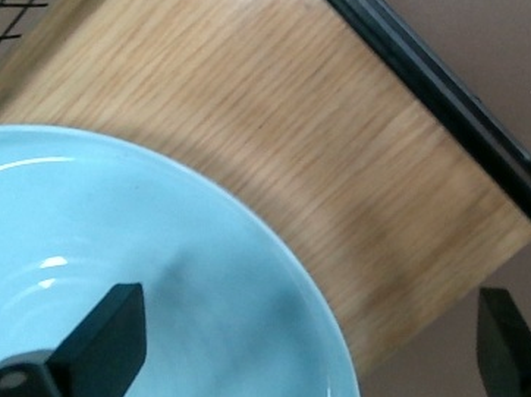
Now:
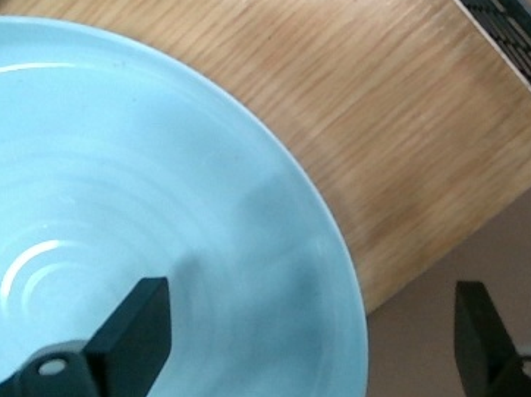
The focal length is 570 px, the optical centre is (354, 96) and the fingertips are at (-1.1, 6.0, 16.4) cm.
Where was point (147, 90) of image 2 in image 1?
[143, 178]
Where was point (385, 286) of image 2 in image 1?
[378, 352]
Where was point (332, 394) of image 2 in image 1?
out of view
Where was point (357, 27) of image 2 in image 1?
[342, 114]
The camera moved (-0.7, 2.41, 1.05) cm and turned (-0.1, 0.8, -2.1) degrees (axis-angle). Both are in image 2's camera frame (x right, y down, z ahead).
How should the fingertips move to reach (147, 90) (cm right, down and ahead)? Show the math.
In image 1: (143, 178)
Lens distortion: small
Corrected for the turn = (143, 178) rotated by (0.1, -0.8, 2.1) degrees = (131, 169)
Parallax in y = 169 − 90 = 79 px
Pixels from centre = 169 − 96 = 73 px
Depth = (focal length × move down − pixels from centre × move ahead) ÷ parallax = (570 × 2.41 − 73 × 1.05) ÷ 79 = (1373.7 − 76.65) ÷ 79 = 1297.05 ÷ 79 = 16.4 cm
Right of the camera = (x − centre x) × depth ÷ focal length = (147 − 354) × 16.4 ÷ 570 = -6.0 cm
Down from the camera = (y − centre y) × depth ÷ focal length = (90 − 96) × 16.4 ÷ 570 = -0.2 cm
Offset = (right, down, depth) − fingertips = (-6.0, -0.2, 16.4) − (-1.1, 6.0, 16.4) = (-4.9, -6.2, 0.0) cm
Is that point where the fingertips would close? no
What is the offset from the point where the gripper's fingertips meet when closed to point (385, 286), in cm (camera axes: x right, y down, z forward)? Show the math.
In image 1: (378, 352)
Lens distortion: small
Corrected for the turn = (378, 352) rotated by (0.1, -0.8, 2.1) degrees = (361, 351)
Parallax in y = 351 − 286 = 65 px
Pixels from centre = 351 − 96 = 255 px
Depth = (focal length × move down − pixels from centre × move ahead) ÷ parallax = (570 × 2.41 − 255 × 1.05) ÷ 65 = (1373.7 − 267.75) ÷ 65 = 1105.95 ÷ 65 = 17.0 cm
Right of the camera = (x − centre x) × depth ÷ focal length = (385 − 354) × 17.0 ÷ 570 = 0.9 cm
Down from the camera = (y − centre y) × depth ÷ focal length = (286 − 96) × 17.0 ÷ 570 = 5.7 cm
Offset = (right, down, depth) − fingertips = (0.9, 5.7, 17.0) − (-1.1, 6.0, 16.4) = (2.0, -0.3, 0.6) cm
Is that point where the fingertips would close? maybe
